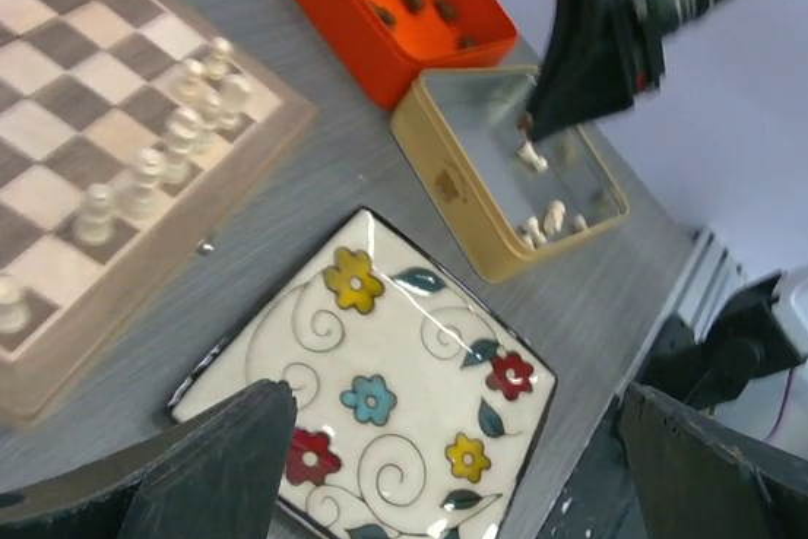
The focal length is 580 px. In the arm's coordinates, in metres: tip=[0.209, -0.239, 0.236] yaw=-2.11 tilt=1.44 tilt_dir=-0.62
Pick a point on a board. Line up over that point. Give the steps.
Board: at (59, 190)
Where the gripper would land: (248, 530)
Error right in the picture ≈ -0.134 m
Error up in the picture ≈ 0.158 m
Picture right, in the arm's axes = (cos(yaw), sin(yaw)) = (cos(-2.11), sin(-2.11)) = (-0.513, -0.858)
Picture up, in the arm's axes = (-sin(yaw), cos(yaw)) = (0.858, -0.513)
Move = error right * picture right + error up * picture up = -0.134 * (-0.513, -0.858) + 0.158 * (0.858, -0.513) = (0.204, 0.034) m
Goal = tip + move = (0.209, -0.239) + (0.204, 0.034) = (0.413, -0.205) m
Length of the move = sqrt(0.204^2 + 0.034^2) = 0.207 m
Lined up already (within 0.02 m)? 0.207 >= 0.02, so no
